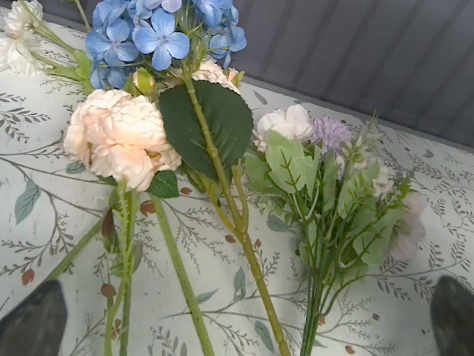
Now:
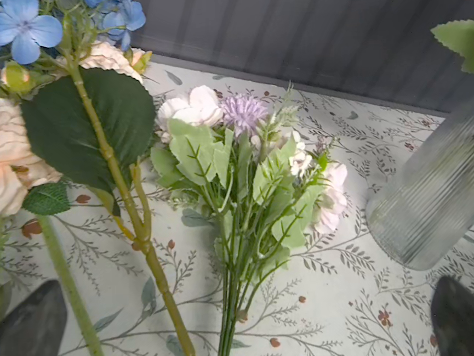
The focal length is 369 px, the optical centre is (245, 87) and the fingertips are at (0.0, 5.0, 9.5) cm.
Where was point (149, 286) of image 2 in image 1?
[240, 274]
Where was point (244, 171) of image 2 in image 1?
[330, 187]
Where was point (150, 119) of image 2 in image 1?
[249, 129]
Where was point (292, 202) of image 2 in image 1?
[374, 220]
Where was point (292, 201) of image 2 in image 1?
[374, 219]
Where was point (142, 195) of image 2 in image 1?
[240, 192]
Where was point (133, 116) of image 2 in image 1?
[235, 125]
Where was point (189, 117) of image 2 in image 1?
[285, 131]
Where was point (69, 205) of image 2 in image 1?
[178, 193]
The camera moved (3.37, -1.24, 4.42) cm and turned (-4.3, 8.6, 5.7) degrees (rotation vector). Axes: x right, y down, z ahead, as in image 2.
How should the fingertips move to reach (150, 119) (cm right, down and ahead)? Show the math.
Same point in image 1: (249, 129)
Lens distortion: small
With the camera's turn undone = (249, 129) rotated by (4.3, -8.6, -5.7) degrees = (196, 104)
Disparity in x = 196 - 150 = 46 px
Pixels from centre = 196 - 245 = -49 px
Depth = (focal length × move right - pixels from centre × move ahead) / disparity = (369 × 3.37 - (-49) × 4.42) / 46 = (1243.53 - (-216.58)) / 46 = 1460.11 / 46 = 31.7 cm
Right of the camera ≈ -8.2 cm
Down from the camera ≈ 2.6 cm
Offset = (right, down, depth) - fingertips = (-8.2, 2.6, 31.7) - (0.0, 5.0, 9.5) = (-8.2, -2.4, 22.2) cm
Is that point where the fingertips would close? no
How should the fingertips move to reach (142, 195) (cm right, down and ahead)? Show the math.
Same point in image 1: (240, 192)
Lens distortion: small
With the camera's turn undone = (240, 192) rotated by (4.3, -8.6, -5.7) degrees = (194, 166)
Disparity in x = 194 - 142 = 52 px
Pixels from centre = 194 - 245 = -51 px
Depth = (focal length × move right - pixels from centre × move ahead) / disparity = (369 × 3.37 - (-51) × 4.42) / 52 = (1243.53 - (-225.42)) / 52 = 1468.95 / 52 = 28.2 cm
Right of the camera ≈ -7.9 cm
Down from the camera ≈ 7.7 cm
Offset = (right, down, depth) - fingertips = (-7.9, 7.7, 28.2) - (0.0, 5.0, 9.5) = (-7.9, 2.7, 18.7) cm
Is that point where the fingertips would close? no
